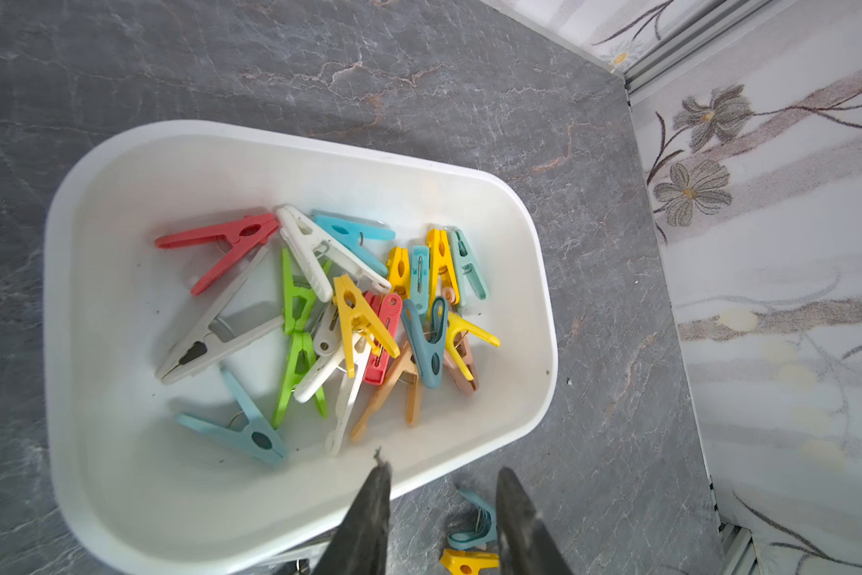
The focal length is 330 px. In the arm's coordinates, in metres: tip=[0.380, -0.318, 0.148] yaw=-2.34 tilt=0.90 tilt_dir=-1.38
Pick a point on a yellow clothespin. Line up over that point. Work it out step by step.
Yellow clothespin: pixel (359, 319)
Going straight down, the gripper lands at: (315, 426)
Offset right in the picture ~ 0.012 m
Offset up in the picture ~ 0.057 m
Picture right, in the arm's axes = (cos(yaw), sin(yaw)) = (cos(-2.34), sin(-2.34)) = (-0.696, -0.718)
Picture up, in the arm's axes = (-sin(yaw), cos(yaw)) = (0.718, -0.696)
Move = offset right * picture right + offset up * picture up = 0.012 * (-0.696, -0.718) + 0.057 * (0.718, -0.696) = (0.033, -0.048) m
New position = tip + move = (0.380, -0.318) + (0.033, -0.048) = (0.413, -0.366) m
Distance to move = sqrt(0.033**2 + (-0.048)**2) = 0.058 m
Lined up before moving (within 0.02 m)? 0.058 >= 0.02, so no
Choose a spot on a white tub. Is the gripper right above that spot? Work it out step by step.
White tub: pixel (178, 510)
Going straight down, the gripper lands at: (315, 426)
Offset right in the picture ~ -0.060 m
Offset up in the picture ~ -0.024 m
Picture right, in the arm's axes = (cos(yaw), sin(yaw)) = (cos(-2.34), sin(-2.34)) = (-0.696, -0.718)
Picture up, in the arm's axes = (-sin(yaw), cos(yaw)) = (0.718, -0.696)
Move = offset right * picture right + offset up * picture up = -0.060 * (-0.696, -0.718) + (-0.024) * (0.718, -0.696) = (0.025, 0.060) m
New position = tip + move = (0.380, -0.318) + (0.025, 0.060) = (0.405, -0.258) m
Distance to move = sqrt(0.025**2 + 0.060**2) = 0.065 m
Lined up (within 0.02 m)? 0.065 >= 0.02, so no
